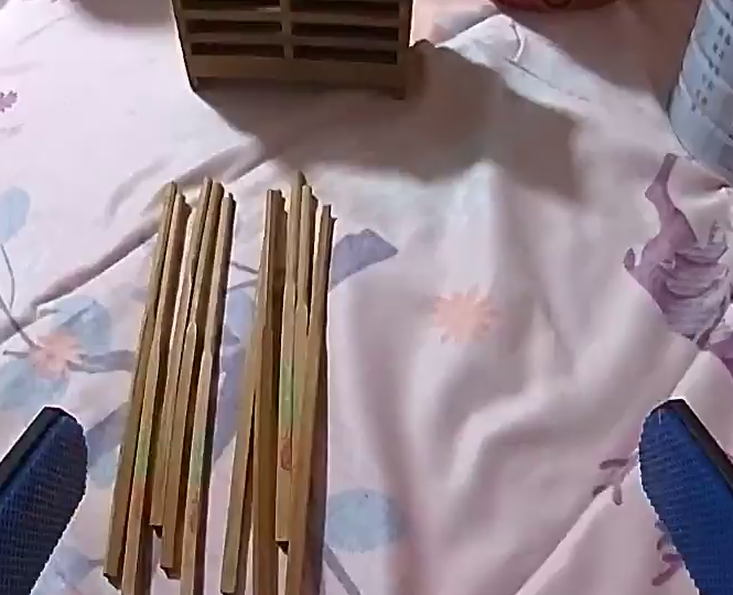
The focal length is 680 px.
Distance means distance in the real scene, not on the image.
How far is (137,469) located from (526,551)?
0.167m

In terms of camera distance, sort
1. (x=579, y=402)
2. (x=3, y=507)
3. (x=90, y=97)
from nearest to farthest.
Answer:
(x=3, y=507), (x=579, y=402), (x=90, y=97)

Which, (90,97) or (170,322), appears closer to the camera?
(170,322)

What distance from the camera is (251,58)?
1.295ft

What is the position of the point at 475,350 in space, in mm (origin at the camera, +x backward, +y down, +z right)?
(-314, 25, 51)

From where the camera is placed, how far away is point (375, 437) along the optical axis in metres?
0.290

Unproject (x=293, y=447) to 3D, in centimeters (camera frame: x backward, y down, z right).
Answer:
(-28.6, 6.5, -3.1)

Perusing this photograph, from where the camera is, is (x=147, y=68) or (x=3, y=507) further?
(x=147, y=68)

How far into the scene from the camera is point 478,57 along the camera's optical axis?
0.428 m

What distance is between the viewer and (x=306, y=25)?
37.6 centimetres

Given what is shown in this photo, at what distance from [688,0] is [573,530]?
41.0 centimetres

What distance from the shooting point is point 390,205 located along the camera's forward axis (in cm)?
36.2

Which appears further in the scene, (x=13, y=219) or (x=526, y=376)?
(x=13, y=219)

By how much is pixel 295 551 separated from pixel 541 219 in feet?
0.697

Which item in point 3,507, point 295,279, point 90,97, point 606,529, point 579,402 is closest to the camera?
point 3,507

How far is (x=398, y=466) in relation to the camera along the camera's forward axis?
0.283 meters

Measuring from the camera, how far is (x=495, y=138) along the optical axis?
1.275ft

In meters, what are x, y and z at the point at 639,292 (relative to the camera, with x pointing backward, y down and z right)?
(-0.330, 0.000, 0.140)

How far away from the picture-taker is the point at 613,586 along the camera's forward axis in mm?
250

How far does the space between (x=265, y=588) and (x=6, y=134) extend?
1.084ft

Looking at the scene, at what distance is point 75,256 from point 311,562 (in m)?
0.204

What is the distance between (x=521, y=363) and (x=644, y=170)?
0.509 ft

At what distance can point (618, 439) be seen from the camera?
288 mm
